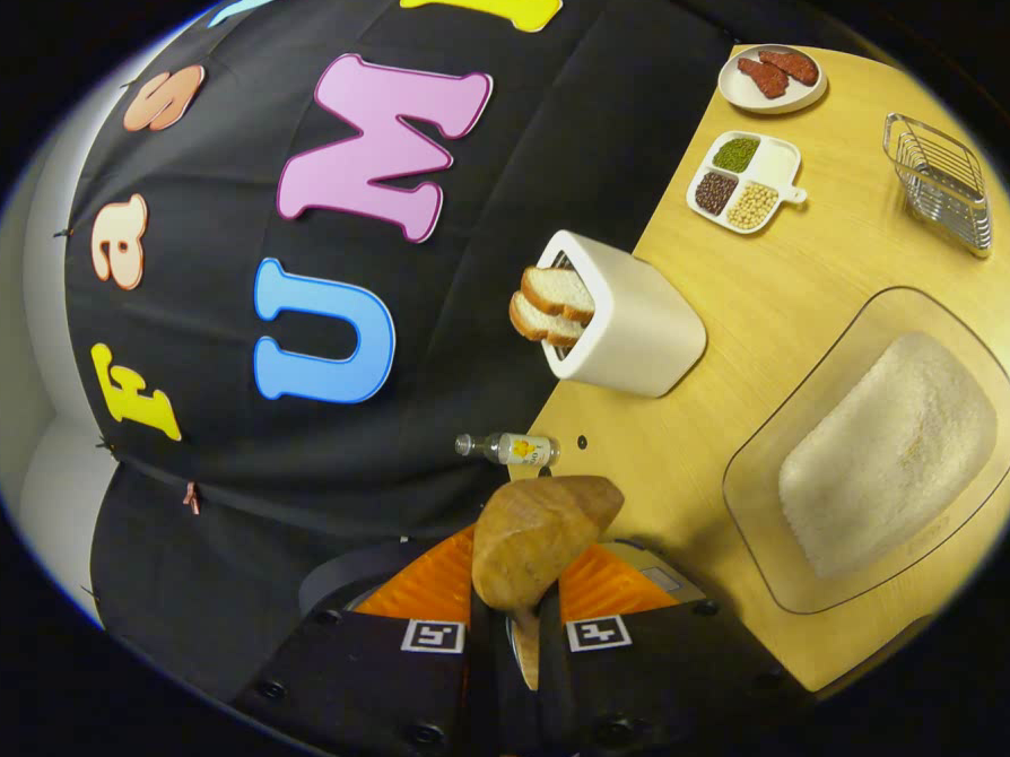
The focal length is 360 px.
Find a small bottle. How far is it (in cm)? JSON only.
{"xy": [510, 449], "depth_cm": 62.1}
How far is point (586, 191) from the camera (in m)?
0.563
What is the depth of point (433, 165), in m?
0.502
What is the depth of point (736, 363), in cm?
34.7
